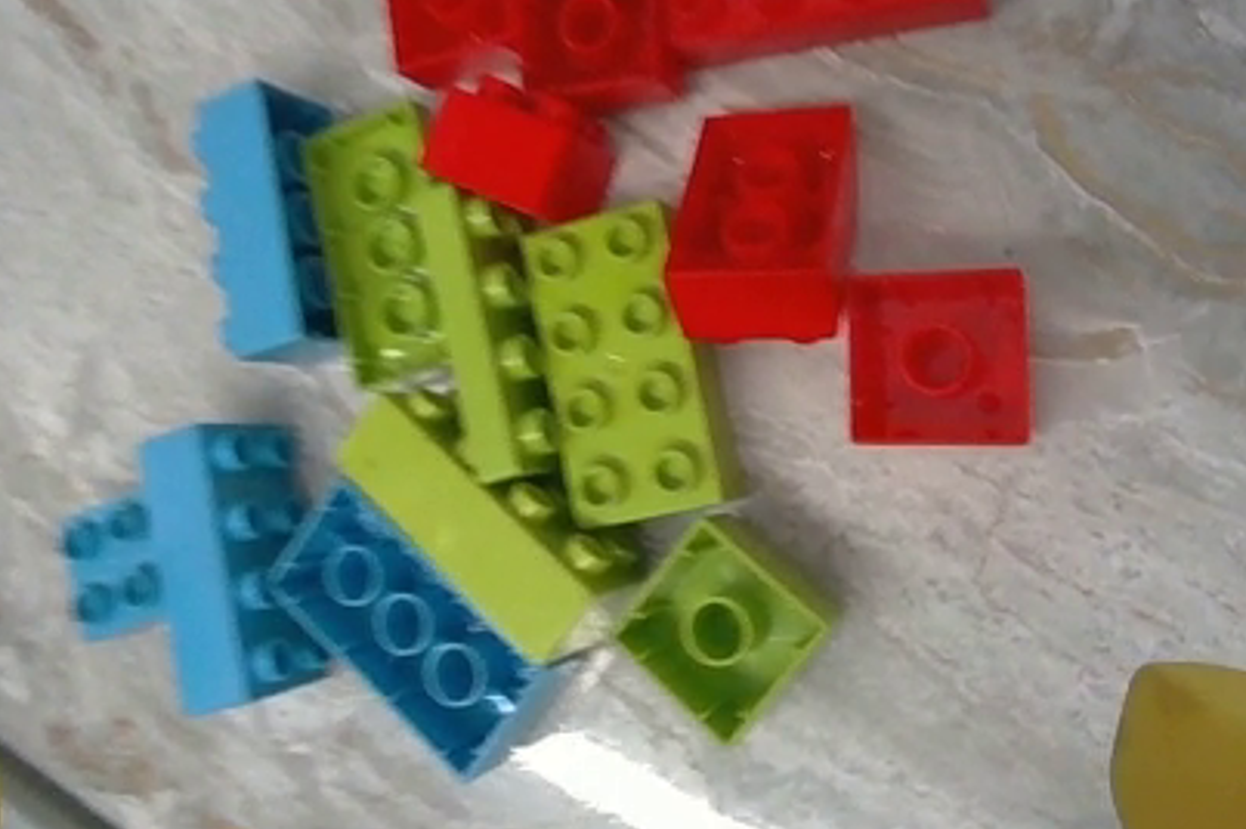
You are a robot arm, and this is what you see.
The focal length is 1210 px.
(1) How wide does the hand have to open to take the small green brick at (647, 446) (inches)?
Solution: 1.3 inches
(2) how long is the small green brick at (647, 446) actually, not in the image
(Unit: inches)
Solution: around 2.5 inches
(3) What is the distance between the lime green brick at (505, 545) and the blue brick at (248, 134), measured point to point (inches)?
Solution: About 4.4 inches, straight-line.
